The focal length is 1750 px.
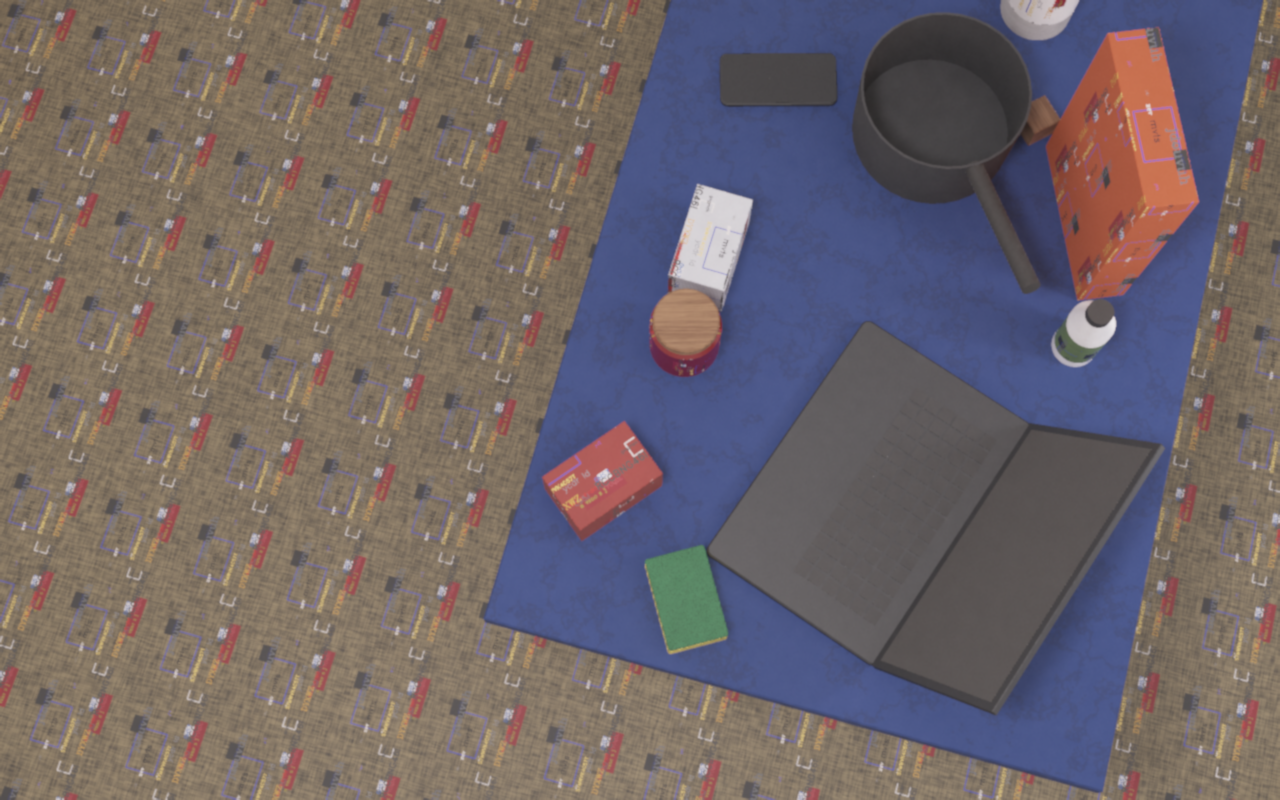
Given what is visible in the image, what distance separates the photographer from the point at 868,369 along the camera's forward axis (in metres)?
2.060

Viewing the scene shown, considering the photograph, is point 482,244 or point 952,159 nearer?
point 952,159

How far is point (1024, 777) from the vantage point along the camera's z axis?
2.592m

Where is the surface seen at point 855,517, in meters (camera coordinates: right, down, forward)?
(0.248, 0.135, 2.012)

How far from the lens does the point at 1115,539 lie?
2.018m

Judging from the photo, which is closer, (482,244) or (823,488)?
(823,488)

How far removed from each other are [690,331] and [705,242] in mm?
118

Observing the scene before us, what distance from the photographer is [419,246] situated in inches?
110.89

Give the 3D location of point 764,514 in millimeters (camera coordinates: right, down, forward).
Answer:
(143, 132, 2014)

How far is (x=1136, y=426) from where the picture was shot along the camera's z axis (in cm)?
205.4

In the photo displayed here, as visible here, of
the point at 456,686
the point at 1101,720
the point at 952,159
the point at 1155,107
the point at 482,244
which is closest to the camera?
the point at 1155,107

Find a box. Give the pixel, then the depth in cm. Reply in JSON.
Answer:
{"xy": [710, 243], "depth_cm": 203.4}

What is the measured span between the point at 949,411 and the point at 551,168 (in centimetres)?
103.0

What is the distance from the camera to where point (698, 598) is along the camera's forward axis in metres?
1.968

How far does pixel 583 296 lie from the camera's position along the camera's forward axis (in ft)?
6.881

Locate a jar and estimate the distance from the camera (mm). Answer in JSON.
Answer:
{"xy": [685, 332], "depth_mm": 1984}

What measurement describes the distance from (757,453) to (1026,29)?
636 mm

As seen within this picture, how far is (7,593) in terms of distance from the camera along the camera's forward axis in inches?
104.95

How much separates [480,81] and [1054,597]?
1.472 metres
